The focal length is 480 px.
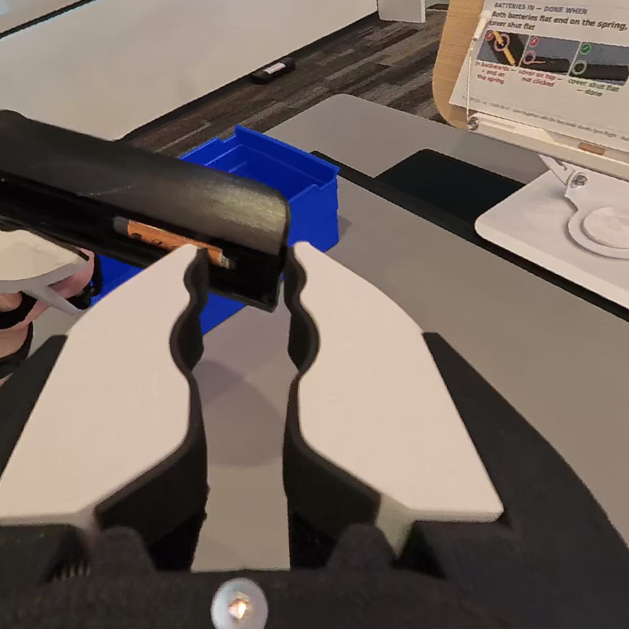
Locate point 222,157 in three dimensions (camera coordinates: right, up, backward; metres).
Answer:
(-0.133, 0.223, -0.638)

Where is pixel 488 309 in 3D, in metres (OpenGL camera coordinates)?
(0.159, 0.009, -0.486)

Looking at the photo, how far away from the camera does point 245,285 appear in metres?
0.145

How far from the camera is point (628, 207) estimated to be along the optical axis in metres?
0.527

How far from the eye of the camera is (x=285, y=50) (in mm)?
3089

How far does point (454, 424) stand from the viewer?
0.081 meters

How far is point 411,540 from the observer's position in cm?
6.8

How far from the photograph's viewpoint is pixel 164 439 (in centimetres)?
7.3

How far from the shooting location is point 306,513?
81 millimetres

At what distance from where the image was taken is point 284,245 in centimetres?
13.4

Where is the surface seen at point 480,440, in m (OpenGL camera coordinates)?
(0.024, -0.018, -0.079)

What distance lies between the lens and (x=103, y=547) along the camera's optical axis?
58mm
